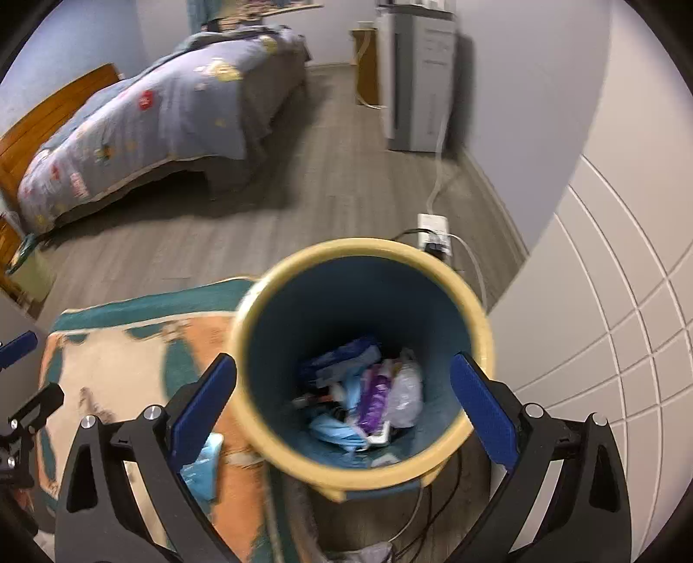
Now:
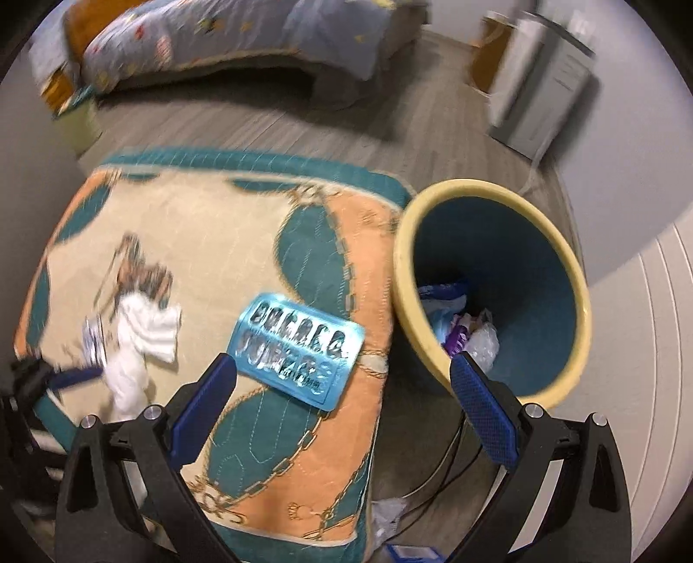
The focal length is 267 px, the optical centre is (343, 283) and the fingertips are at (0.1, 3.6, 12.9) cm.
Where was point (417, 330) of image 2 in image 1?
[258, 440]
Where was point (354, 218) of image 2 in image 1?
[204, 340]
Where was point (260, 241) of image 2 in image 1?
[151, 379]
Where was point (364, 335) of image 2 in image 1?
[223, 440]
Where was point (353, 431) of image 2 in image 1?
[240, 511]
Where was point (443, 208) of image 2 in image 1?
[290, 289]
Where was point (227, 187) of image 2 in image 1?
[126, 337]
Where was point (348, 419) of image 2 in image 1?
[233, 503]
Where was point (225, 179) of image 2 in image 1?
[124, 330]
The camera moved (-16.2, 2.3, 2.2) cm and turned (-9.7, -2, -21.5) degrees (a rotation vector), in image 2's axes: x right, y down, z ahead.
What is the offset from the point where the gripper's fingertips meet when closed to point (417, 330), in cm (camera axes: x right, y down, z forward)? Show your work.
Match in image 1: (258, 440)
Lens distortion: too large to triangulate
Depth by eye ~ 18.9 cm
Right of the camera ~ 5.5 cm
Down from the camera ~ 3.4 cm
Offset = (right, down, depth) - fingertips = (5.5, 3.4, 18.9) - (0.1, 3.6, 12.9) = (5.4, -0.2, 6.0) cm
Would closing now pinch that exact spot? no
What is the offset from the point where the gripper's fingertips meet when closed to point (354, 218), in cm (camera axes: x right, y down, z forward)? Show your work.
Match in image 1: (204, 340)
Lens distortion: too large to triangulate
Depth by eye ~ 25.3 cm
Right of the camera ~ 1.1 cm
Down from the camera ~ -6.3 cm
Offset = (right, down, depth) - fingertips = (1.1, -6.3, 25.3) - (0.1, 3.6, 12.9) = (1.0, -9.9, 12.4) cm
Would closing now pinch that exact spot? no
